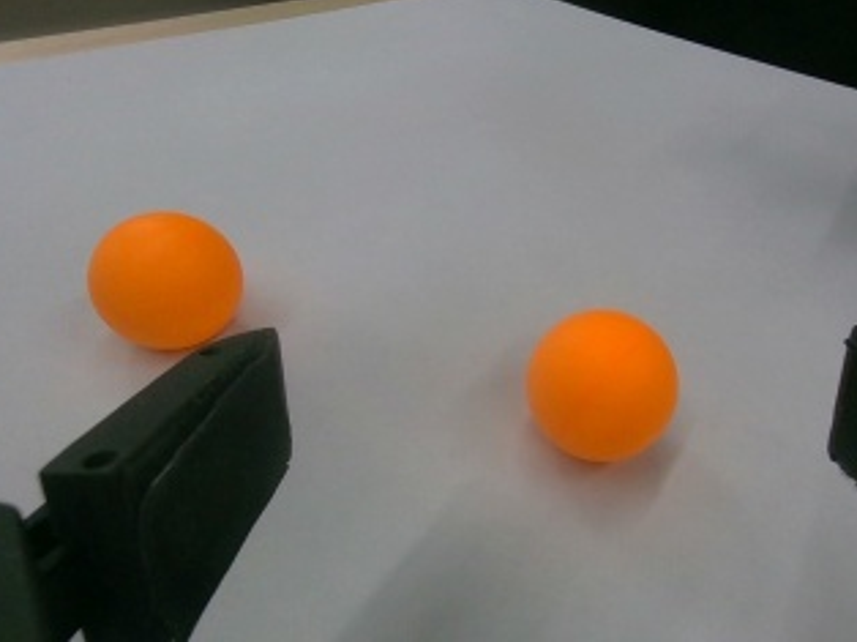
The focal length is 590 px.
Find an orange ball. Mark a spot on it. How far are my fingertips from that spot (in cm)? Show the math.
Where the fingertips would meet: pixel (547, 353), depth ~ 11.4 cm
Orange ball: pixel (165, 274), depth ~ 16.0 cm
Forward = object depth - fingertip depth = 16.0 - 11.4 = 4.6 cm
Right of the fingertips ~ -9.9 cm
Down from the fingertips ~ -1.8 cm
Distance = sqrt(forward**2 + right**2 + down**2) = sqrt(4.6**2 + (-9.9)**2 + (-1.8)**2) = 11.1 cm
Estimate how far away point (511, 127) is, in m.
0.328
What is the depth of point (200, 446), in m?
0.067
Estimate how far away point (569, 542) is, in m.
0.147
